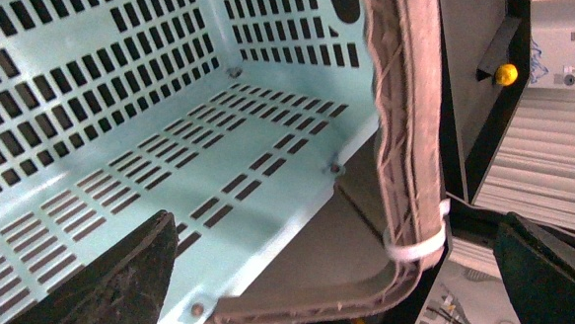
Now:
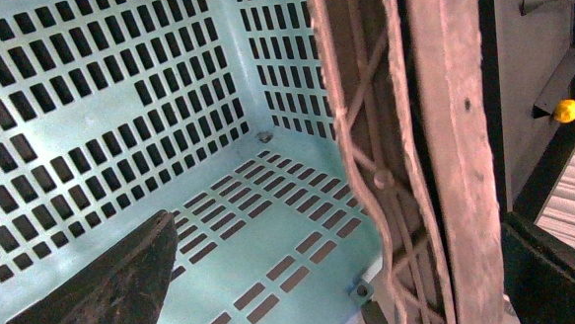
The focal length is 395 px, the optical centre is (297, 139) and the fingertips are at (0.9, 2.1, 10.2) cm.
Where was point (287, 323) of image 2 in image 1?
[270, 197]
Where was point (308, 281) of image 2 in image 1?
[285, 167]
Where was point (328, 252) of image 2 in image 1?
[302, 146]
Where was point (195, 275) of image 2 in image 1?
[181, 175]
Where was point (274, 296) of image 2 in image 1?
[257, 181]
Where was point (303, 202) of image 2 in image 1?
[276, 115]
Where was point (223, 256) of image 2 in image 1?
[206, 160]
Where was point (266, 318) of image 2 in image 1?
[251, 195]
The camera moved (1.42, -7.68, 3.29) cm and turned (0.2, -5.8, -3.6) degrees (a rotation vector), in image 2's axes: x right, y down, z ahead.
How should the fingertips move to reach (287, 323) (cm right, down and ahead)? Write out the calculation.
In image 1: (270, 197)
Lens distortion: small
Without the rotation = (270, 197) rotated by (-0.2, 5.8, 3.6) degrees = (306, 198)
Parallax in y = 198 − 323 = -125 px
Pixels from centre = 198 − 139 = 59 px
Depth = (focal length × move down − pixels from centre × move ahead) / parallax = (395 × (-7.68) − 59 × 3.29) / (-125) = (-3033.6 − 194.11) / (-125) = -3227.71 / (-125) = 25.8 cm
Right of the camera = (x − centre x) × depth / focal length = (287 − 297) × 25.8 / 395 = -0.7 cm
Down from the camera = (y − centre y) × depth / focal length = (323 − 139) × 25.8 / 395 = 12.0 cm
Offset = (right, down, depth) − fingertips = (-0.7, 12.0, 25.8) − (0.9, 2.1, 10.2) = (-1.6, 9.9, 15.6) cm
Between the fingers? no
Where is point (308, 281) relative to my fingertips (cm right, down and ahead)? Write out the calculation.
In image 1: (285, 167)
Lens distortion: small
Without the rotation = (285, 167) rotated by (-0.2, 5.8, 3.6) degrees = (323, 169)
Parallax in y = 169 − 281 = -112 px
Pixels from centre = 169 − 139 = 30 px
Depth = (focal length × move down − pixels from centre × move ahead) / parallax = (395 × (-7.68) − 30 × 3.29) / (-112) = (-3033.6 − 98.7) / (-112) = -3132.3 / (-112) = 28.0 cm
Right of the camera = (x − centre x) × depth / focal length = (308 − 297) × 28.0 / 395 = 0.8 cm
Down from the camera = (y − centre y) × depth / focal length = (281 − 139) × 28.0 / 395 = 10.1 cm
Offset = (right, down, depth) − fingertips = (0.8, 10.1, 28.0) − (0.9, 2.1, 10.2) = (-0.1, 8.0, 17.8) cm
Between the fingers? no
